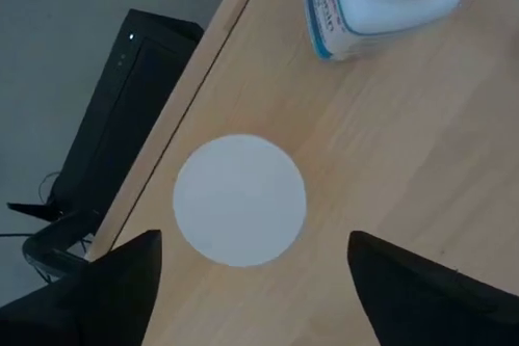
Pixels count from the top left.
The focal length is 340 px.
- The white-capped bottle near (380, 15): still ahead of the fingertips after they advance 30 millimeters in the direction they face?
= No.
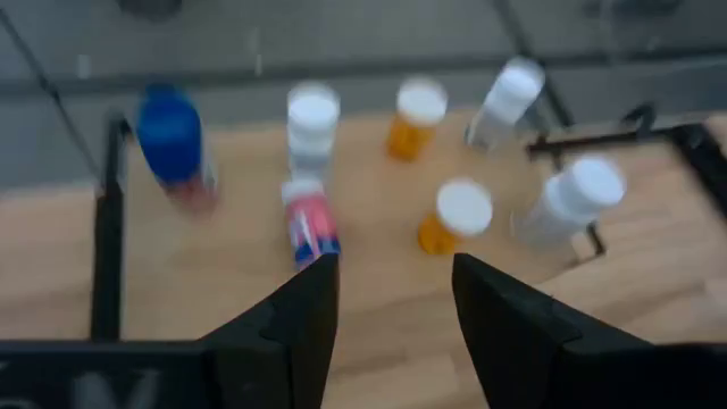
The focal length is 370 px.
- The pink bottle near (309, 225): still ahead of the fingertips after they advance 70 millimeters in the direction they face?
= Yes.
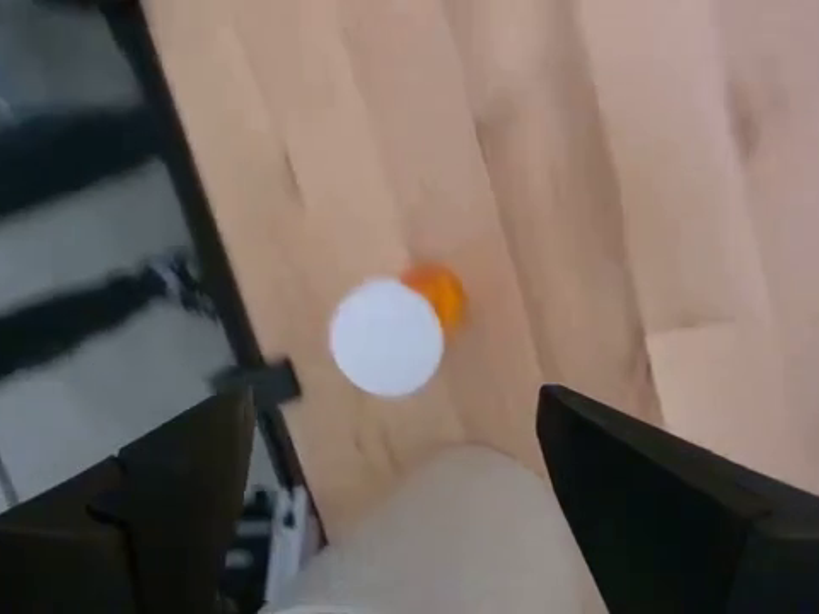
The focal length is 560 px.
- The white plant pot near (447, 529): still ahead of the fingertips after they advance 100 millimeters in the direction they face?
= No.
